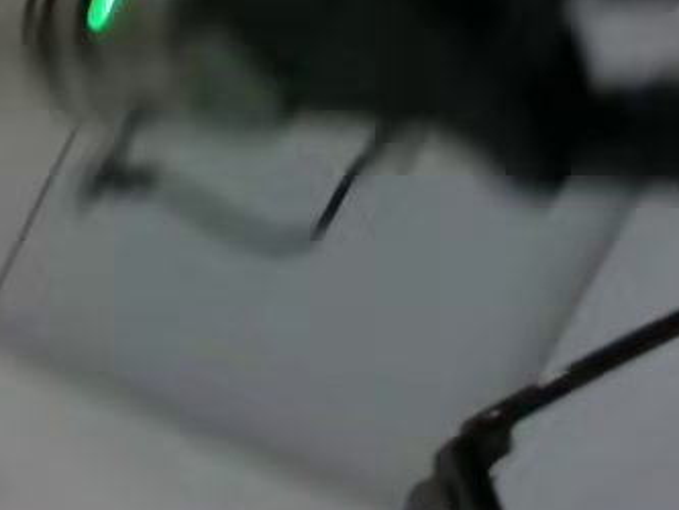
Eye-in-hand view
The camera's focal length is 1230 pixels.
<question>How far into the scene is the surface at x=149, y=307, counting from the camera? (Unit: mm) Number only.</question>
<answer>826</answer>
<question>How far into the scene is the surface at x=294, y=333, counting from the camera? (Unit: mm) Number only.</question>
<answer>863</answer>
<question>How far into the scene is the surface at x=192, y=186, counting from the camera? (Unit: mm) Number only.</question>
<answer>811</answer>
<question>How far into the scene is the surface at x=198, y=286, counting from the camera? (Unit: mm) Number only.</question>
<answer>832</answer>
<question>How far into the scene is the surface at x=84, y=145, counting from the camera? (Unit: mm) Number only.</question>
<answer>779</answer>
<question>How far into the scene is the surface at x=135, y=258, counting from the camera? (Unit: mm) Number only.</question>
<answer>813</answer>
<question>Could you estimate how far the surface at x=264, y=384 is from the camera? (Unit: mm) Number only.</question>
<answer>867</answer>
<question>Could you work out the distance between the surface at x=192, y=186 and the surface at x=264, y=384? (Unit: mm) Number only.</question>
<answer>154</answer>
